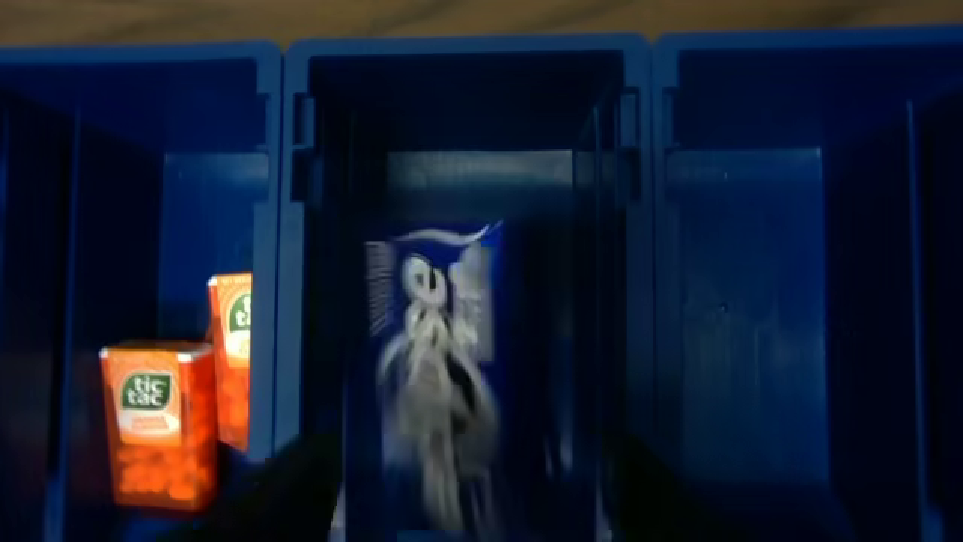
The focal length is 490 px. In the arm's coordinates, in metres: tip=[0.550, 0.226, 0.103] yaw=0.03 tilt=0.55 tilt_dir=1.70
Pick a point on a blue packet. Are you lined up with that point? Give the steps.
Blue packet: at (434, 378)
Where the gripper would land: (491, 381)
Error right in the picture ≈ -0.018 m
Error up in the picture ≈ 0.001 m
Picture right, in the arm's axes = (cos(yaw), sin(yaw)) = (cos(0.03), sin(0.03)) = (1.000, 0.030)
Picture up, in the arm's axes = (-sin(yaw), cos(yaw)) = (-0.030, 1.000)
Move = error right × picture right + error up × picture up = -0.018 × (1.000, 0.030) + 0.001 × (-0.030, 1.000) = (-0.018, 0.000) m
New position = tip + move = (0.550, 0.226) + (-0.018, 0.000) = (0.532, 0.226) m
Length of the move = √((-0.018)² + 0.000²) = 0.018 m
Lined up (within 0.02 m)? 0.018 < 0.02, so yes
